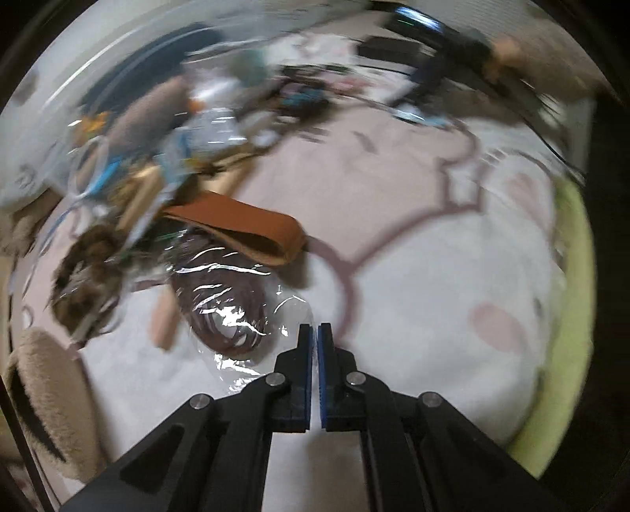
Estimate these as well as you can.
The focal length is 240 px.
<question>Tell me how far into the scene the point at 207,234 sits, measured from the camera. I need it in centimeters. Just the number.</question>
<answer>17.0</answer>
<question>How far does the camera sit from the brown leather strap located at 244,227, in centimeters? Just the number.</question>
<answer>15.0</answer>
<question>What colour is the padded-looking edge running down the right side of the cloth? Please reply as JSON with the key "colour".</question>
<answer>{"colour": "yellow-green"}</answer>
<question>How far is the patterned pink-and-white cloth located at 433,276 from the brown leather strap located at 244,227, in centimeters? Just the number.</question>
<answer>12.5</answer>
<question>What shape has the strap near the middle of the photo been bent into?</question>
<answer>A flattened loop</answer>
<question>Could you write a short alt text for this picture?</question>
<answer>A black gripper reaches over a cluttered, cloth-covered surface with a clear plastic bag and assorted small items.</answer>
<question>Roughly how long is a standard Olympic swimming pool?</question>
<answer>An Olympic swimming pool is 50 metres long.</answer>
